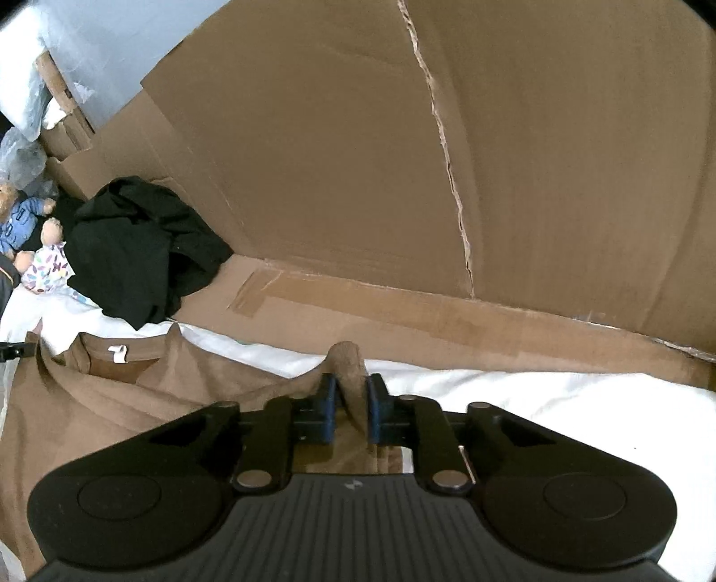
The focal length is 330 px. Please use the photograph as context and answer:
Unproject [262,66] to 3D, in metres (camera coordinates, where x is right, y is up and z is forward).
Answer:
(-0.048, 0.123, 0.136)

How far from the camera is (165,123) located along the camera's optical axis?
0.790 feet

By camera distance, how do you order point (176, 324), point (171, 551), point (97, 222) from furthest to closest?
point (97, 222) → point (176, 324) → point (171, 551)

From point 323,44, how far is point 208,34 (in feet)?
0.243

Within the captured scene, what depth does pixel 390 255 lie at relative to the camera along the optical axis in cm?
22.3

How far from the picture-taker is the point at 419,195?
0.554 feet

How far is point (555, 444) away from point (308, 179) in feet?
0.635

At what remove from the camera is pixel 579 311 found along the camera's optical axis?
0.169 metres

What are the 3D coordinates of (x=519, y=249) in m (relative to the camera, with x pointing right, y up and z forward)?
(0.088, 0.029, 0.162)

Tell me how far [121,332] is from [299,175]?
10.83 inches

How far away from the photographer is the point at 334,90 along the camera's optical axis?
0.135m

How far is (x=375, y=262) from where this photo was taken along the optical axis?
237mm

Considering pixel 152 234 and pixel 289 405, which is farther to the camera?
pixel 152 234

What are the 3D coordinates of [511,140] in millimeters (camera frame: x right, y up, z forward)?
(65, 67, 115)

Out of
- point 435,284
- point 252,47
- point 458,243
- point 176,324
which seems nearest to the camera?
point 252,47

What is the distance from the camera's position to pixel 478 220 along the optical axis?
0.531 feet

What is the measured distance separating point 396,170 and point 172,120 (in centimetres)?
18.9

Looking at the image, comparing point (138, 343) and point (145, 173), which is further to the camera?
point (145, 173)

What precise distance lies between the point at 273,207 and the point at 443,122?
0.160 m

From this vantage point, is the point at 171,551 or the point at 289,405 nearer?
the point at 171,551

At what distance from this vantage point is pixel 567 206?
4.90 inches

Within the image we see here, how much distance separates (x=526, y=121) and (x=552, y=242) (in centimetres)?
6.7

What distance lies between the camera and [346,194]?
197 mm
